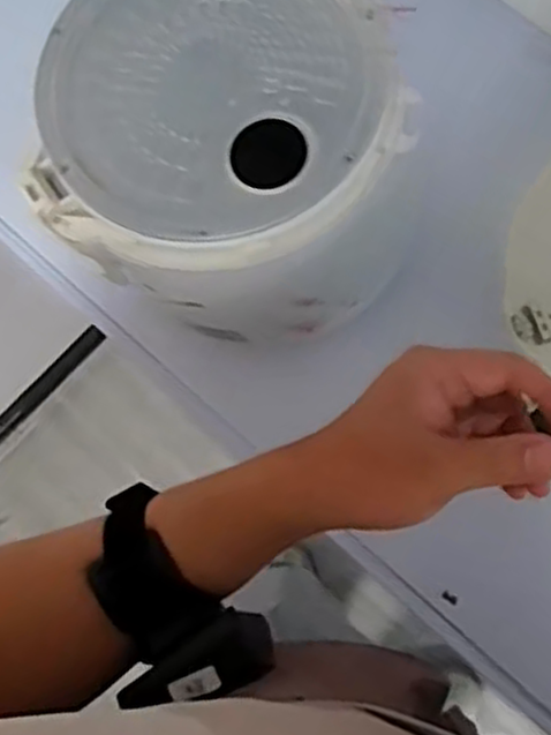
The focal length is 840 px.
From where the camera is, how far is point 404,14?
654 millimetres

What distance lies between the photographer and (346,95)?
44.8cm

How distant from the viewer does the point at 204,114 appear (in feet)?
1.519

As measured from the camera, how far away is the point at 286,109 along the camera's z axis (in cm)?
45.8

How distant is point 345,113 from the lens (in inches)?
17.51

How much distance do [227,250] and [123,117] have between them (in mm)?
100

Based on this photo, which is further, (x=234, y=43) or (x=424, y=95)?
(x=424, y=95)

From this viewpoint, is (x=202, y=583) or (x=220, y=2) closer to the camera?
(x=202, y=583)

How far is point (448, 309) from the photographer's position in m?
0.574

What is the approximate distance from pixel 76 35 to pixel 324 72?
13.7 cm

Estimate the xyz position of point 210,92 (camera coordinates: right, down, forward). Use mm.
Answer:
(-33, -149, 464)

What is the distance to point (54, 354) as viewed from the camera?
1.629 metres

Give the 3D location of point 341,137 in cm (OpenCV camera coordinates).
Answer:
(3.6, -12.1, 43.8)

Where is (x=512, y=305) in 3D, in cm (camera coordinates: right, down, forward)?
(15.8, -4.2, 54.1)

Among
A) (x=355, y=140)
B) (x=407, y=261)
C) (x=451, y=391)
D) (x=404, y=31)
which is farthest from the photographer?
(x=404, y=31)

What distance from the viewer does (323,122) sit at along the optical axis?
44.7 cm

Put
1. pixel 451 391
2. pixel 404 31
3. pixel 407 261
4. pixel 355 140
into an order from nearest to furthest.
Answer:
pixel 451 391 → pixel 355 140 → pixel 407 261 → pixel 404 31

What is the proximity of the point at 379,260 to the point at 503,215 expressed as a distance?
99mm

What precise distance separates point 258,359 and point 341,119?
186 mm

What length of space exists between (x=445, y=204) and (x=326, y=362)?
0.144 meters

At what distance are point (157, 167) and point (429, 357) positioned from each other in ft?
0.594

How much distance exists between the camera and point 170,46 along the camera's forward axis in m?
0.477

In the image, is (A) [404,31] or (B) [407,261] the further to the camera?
(A) [404,31]
